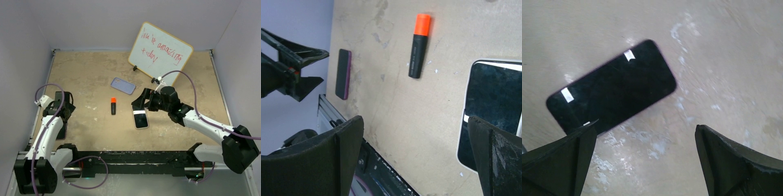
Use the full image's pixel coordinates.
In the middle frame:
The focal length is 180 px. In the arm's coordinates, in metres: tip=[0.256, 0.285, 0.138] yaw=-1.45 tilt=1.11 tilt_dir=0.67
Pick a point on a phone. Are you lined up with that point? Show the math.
Phone: at (496, 102)
Going straight down, the gripper lands at: (479, 111)
Error right in the picture ~ 0.022 m
Error up in the picture ~ 0.011 m
Picture right, in the arm's axes = (cos(yaw), sin(yaw)) = (cos(-1.45), sin(-1.45)) = (0.121, -0.993)
Picture up, in the arm's axes = (-sin(yaw), cos(yaw)) = (0.993, 0.121)
Move = error right * picture right + error up * picture up = 0.022 * (0.121, -0.993) + 0.011 * (0.993, 0.121) = (0.014, -0.021) m
Goal = tip + move = (0.256, 0.285) + (0.014, -0.021) = (0.270, 0.264) m
Length of the move = sqrt(0.014**2 + (-0.021)**2) = 0.025 m
Lined up (within 0.02 m)? 0.025 >= 0.02, so no
